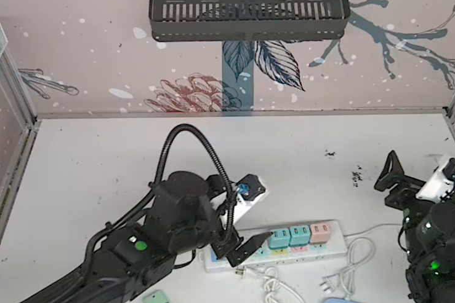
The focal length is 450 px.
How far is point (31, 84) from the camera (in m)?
1.21
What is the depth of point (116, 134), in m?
1.20
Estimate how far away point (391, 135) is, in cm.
119.4
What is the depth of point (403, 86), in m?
1.22
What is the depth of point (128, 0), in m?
1.01
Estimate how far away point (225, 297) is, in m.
0.90
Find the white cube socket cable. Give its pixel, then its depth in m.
(281, 297), 0.897 m
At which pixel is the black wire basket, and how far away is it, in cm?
(184, 8), 95.6 cm
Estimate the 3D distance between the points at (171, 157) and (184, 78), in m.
0.64
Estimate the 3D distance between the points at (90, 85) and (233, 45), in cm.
40.3
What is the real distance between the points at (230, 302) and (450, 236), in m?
0.44
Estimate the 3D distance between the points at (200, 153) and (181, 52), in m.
0.57
